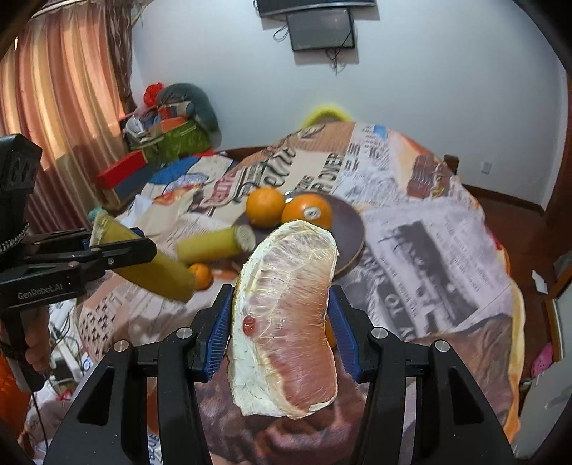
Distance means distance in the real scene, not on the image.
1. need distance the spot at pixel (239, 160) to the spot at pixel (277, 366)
Around 42.3 inches.
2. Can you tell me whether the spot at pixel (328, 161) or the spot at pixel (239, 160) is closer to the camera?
The spot at pixel (328, 161), I think.
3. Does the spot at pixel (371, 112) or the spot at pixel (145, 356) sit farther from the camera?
The spot at pixel (371, 112), by depth.
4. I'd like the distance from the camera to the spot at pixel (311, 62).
Roughly 42.7 inches from the viewpoint.
